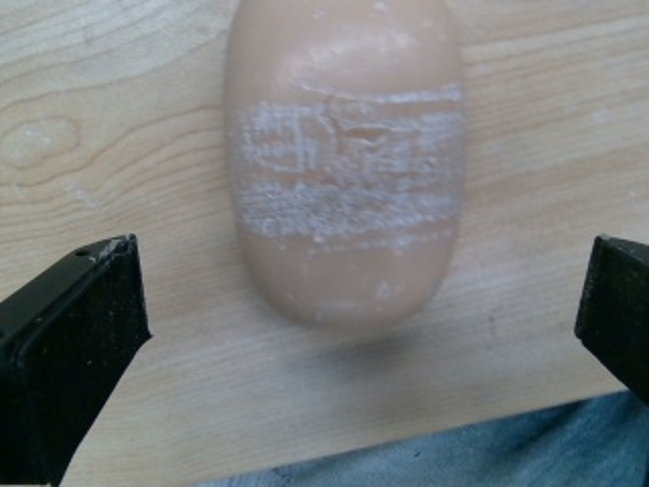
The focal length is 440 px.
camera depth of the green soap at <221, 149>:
not in the image
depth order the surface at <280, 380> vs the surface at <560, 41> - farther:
the surface at <280, 380>
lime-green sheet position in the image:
no lime-green sheet in view
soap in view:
true
